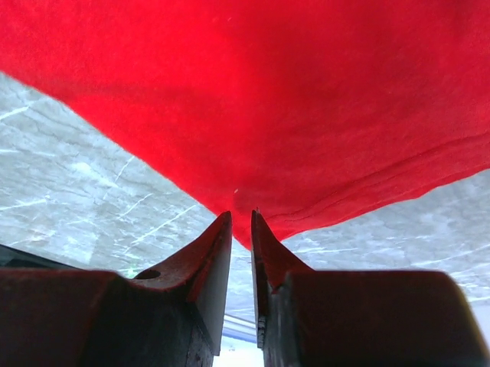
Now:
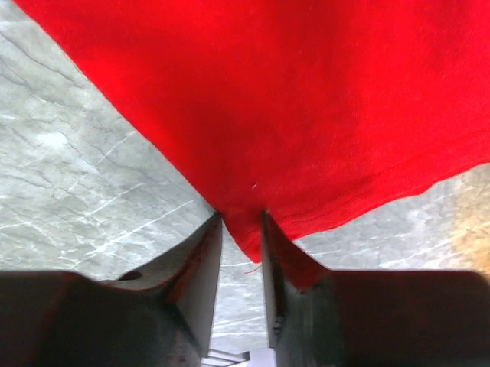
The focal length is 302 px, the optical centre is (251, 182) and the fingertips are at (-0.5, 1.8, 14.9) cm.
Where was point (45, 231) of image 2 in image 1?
[98, 226]
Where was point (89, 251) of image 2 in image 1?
[133, 240]
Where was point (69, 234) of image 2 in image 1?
[115, 228]
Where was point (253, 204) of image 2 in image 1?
[245, 206]
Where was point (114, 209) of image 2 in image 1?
[139, 211]
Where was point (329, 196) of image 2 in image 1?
[313, 199]
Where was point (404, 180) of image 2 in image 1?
[390, 186]
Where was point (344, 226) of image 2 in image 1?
[347, 227]
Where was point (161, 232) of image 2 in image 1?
[180, 228]
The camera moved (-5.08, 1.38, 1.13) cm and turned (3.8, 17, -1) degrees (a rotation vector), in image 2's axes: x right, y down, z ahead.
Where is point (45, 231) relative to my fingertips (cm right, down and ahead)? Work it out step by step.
Match in image 1: (98, 226)
Lens distortion: small
Corrected for the turn = (98, 226) rotated by (-3.8, -17, 1) degrees = (-44, 256)
Disparity in x = -44 - 45 = -89 px
Pixels from centre = -44 - 251 = -295 px
Depth = (focal length × move right - pixels from centre × move ahead) / disparity = (302 × (-5.08) - (-295) × 1.13) / (-89) = (-1534.16 - (-333.35)) / (-89) = -1200.81 / (-89) = 13.5 cm
Right of the camera = (x - centre x) × depth / focal length = (45 - 251) × 13.5 / 302 = -9.2 cm
Down from the camera = (y - centre y) × depth / focal length = (231 - 182) × 13.5 / 302 = 2.2 cm
From the fingertips = (right, down, depth) - fingertips = (-9.2, 2.2, 13.5) - (-0.5, 1.8, 14.9) = (-8.7, 0.4, -1.4) cm
Between the fingers? no
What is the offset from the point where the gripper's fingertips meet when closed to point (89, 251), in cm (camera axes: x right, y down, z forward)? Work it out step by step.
Match in image 1: (133, 240)
Lens distortion: small
Corrected for the turn = (133, 240) rotated by (-3.8, -17, 1) degrees = (7, 271)
Disparity in x = 7 - 89 = -82 px
Pixels from centre = 7 - 251 = -244 px
Depth = (focal length × move right - pixels from centre × move ahead) / disparity = (302 × (-5.08) - (-244) × 1.13) / (-82) = (-1534.16 - (-275.72)) / (-82) = -1258.44 / (-82) = 15.3 cm
Right of the camera = (x - centre x) × depth / focal length = (89 - 251) × 15.3 / 302 = -8.2 cm
Down from the camera = (y - centre y) × depth / focal length = (251 - 182) × 15.3 / 302 = 3.5 cm
From the fingertips = (right, down, depth) - fingertips = (-8.2, 3.5, 15.3) - (-0.5, 1.8, 14.9) = (-7.7, 1.7, 0.4) cm
Between the fingers? no
